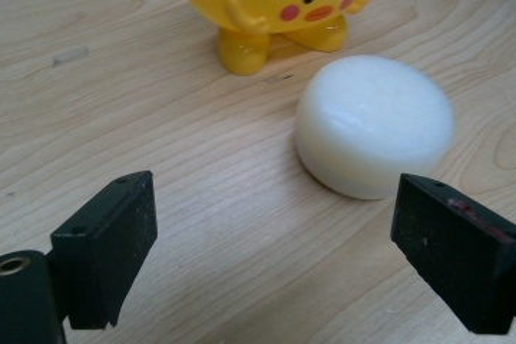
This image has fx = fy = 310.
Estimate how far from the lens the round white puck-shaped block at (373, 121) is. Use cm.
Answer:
12.4 cm
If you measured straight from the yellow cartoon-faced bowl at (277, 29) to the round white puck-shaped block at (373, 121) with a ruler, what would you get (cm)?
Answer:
7.4 cm
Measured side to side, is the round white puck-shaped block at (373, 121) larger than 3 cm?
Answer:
yes
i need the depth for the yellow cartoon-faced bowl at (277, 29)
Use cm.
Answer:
16.1 cm
